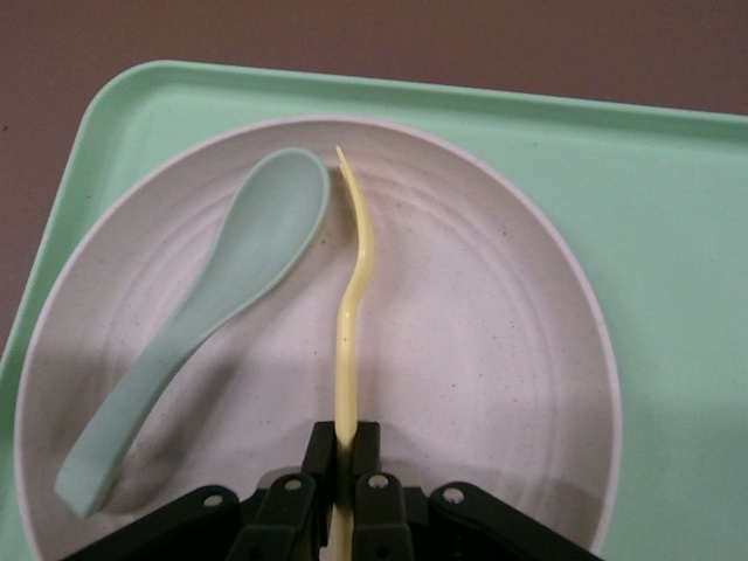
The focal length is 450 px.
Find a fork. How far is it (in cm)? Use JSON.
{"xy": [352, 293], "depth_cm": 16.6}
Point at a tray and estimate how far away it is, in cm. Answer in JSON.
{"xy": [655, 164], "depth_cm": 17.5}
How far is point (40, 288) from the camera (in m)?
0.18
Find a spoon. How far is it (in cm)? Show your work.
Pixel: (212, 329)
Edges: (80, 515), (314, 156)
Size in pixels = sqrt((314 - 80)^2 + (515 - 156)^2) = 429 px
Actual size: about 14.2 cm
Distance from the camera = focal length * actual size / size in pixels = 450 * 14.2 / 429 = 14.9 cm
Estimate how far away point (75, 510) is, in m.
0.15
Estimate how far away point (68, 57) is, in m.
0.22
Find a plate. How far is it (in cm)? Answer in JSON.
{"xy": [491, 352], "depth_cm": 16.1}
